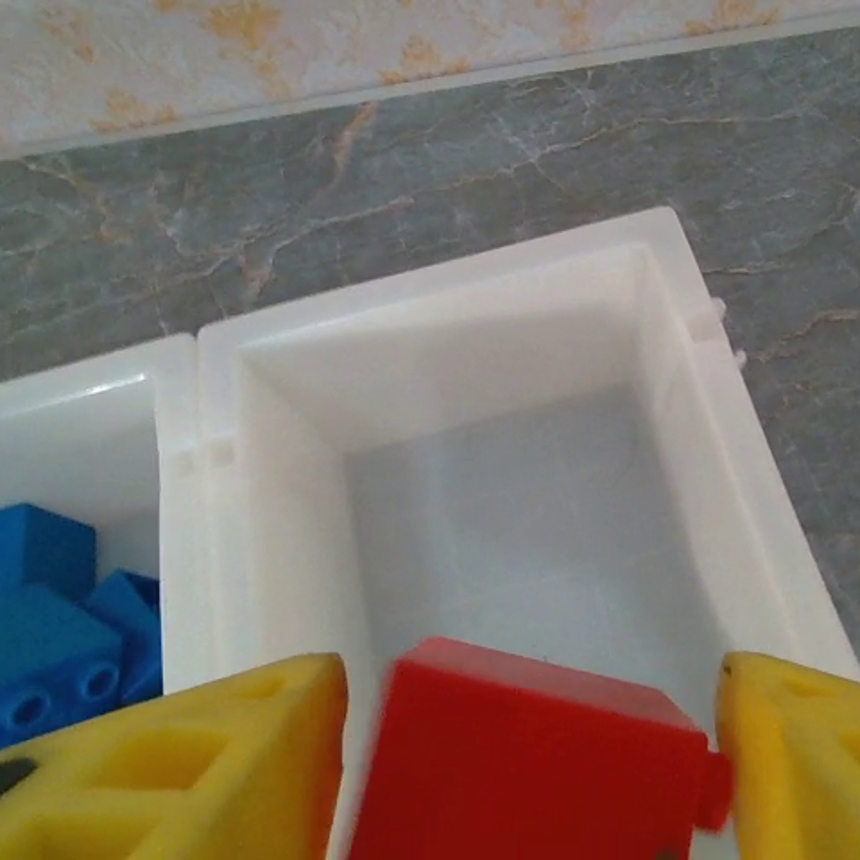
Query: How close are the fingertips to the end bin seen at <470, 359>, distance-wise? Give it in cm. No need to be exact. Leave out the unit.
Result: 11
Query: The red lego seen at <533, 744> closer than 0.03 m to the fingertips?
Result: yep
